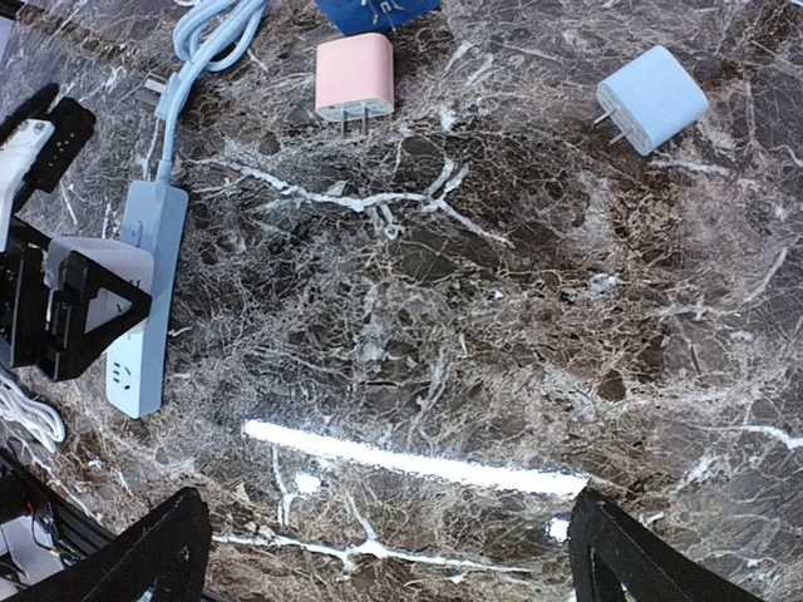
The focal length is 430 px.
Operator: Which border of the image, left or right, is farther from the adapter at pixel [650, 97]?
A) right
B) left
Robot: B) left
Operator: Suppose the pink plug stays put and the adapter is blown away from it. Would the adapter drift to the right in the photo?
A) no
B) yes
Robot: B) yes
